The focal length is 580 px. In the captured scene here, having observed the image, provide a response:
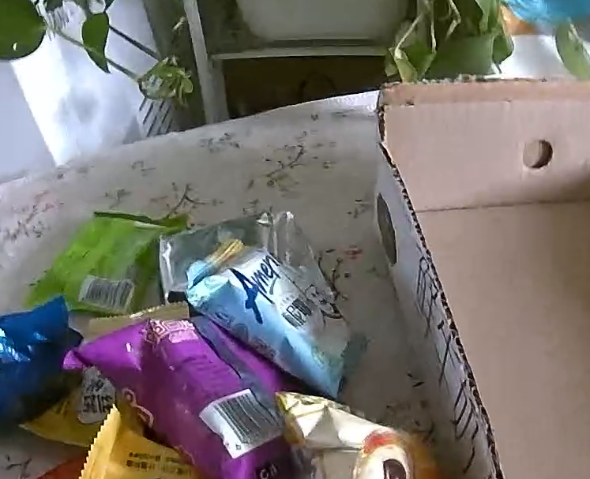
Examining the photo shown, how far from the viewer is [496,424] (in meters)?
0.22

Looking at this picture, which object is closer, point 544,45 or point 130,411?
point 130,411

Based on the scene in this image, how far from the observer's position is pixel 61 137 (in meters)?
0.44

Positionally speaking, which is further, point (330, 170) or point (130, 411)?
point (330, 170)

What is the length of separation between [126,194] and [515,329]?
26.6cm

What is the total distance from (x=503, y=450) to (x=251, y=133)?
295 millimetres

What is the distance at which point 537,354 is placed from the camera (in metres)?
0.25

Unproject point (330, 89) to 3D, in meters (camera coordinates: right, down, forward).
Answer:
(0.038, -0.155, 0.589)

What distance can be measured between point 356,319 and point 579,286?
118mm

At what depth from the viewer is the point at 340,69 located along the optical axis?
0.58 m

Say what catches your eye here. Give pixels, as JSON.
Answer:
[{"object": "green packet", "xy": [98, 271]}]

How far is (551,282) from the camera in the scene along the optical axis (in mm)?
278

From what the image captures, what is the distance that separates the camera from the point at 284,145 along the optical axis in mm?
417

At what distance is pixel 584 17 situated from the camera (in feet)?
1.17

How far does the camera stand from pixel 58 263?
1.129 ft

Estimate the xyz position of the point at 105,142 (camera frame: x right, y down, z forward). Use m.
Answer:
(-0.169, -0.094, 0.514)

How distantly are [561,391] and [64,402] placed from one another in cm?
23.1
